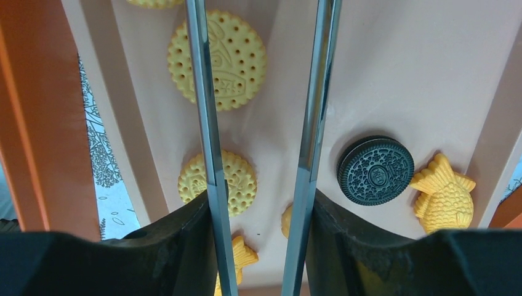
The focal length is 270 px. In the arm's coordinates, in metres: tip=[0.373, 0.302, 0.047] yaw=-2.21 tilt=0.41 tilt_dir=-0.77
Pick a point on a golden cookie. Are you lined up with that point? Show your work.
Golden cookie: pixel (238, 53)
Going straight down, the gripper lands at: (260, 164)
Error right in the image ~ -0.010 m
Error up in the image ~ 0.069 m
Image right, in the arm's axes = (cos(yaw), sin(yaw)) = (cos(-2.21), sin(-2.21)) = (-0.597, -0.803)
Image up, in the arm's axes = (-sin(yaw), cos(yaw)) = (0.803, -0.597)
Move = error right * image right + error up * image up = -0.010 * (-0.597, -0.803) + 0.069 * (0.803, -0.597) = (0.061, -0.033) m
Target = tip + move = (0.373, 0.302) + (0.061, -0.033) = (0.434, 0.269) m
Distance to move = sqrt(0.061**2 + (-0.033)**2) = 0.069 m
Lined up (within 0.02 m)? 0.069 >= 0.02, so no
